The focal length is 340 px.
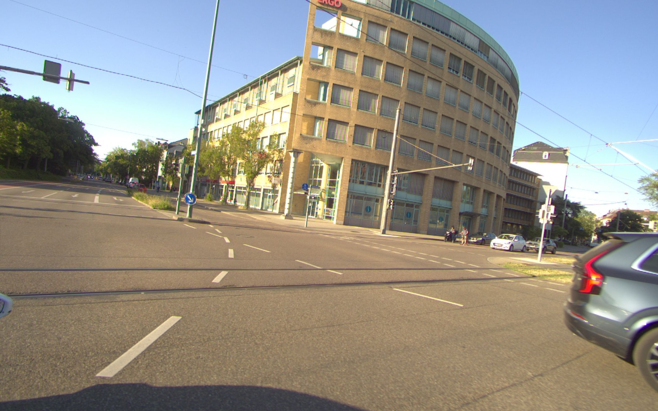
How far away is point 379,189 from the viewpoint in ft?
123

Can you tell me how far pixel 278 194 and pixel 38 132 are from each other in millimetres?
39791

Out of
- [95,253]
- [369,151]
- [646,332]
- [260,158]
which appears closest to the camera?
[646,332]

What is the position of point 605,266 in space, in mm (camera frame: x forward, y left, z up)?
(4047, -3287, -601)

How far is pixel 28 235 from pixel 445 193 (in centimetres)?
4022

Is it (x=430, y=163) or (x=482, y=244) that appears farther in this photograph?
(x=430, y=163)

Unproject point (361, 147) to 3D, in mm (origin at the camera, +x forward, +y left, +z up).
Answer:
(35730, -3261, 6838)

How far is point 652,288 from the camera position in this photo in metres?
3.70

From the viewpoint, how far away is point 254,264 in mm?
8367

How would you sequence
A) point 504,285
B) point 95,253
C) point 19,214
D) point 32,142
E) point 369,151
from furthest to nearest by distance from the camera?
point 32,142, point 369,151, point 19,214, point 504,285, point 95,253

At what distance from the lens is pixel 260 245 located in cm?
1210

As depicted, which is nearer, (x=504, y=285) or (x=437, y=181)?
(x=504, y=285)

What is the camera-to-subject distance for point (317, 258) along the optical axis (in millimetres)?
10636

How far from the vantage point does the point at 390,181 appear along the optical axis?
3220 cm

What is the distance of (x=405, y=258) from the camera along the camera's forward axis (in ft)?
45.5

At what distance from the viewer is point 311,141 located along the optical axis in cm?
3436

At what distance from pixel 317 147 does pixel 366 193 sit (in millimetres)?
7156

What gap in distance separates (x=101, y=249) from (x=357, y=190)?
30.3 metres

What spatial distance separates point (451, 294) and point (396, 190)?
3135 centimetres

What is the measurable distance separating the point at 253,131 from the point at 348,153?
45.5 feet

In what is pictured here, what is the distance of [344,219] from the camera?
35793mm

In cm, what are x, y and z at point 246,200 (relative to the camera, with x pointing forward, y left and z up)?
(4450, 1098, 174)
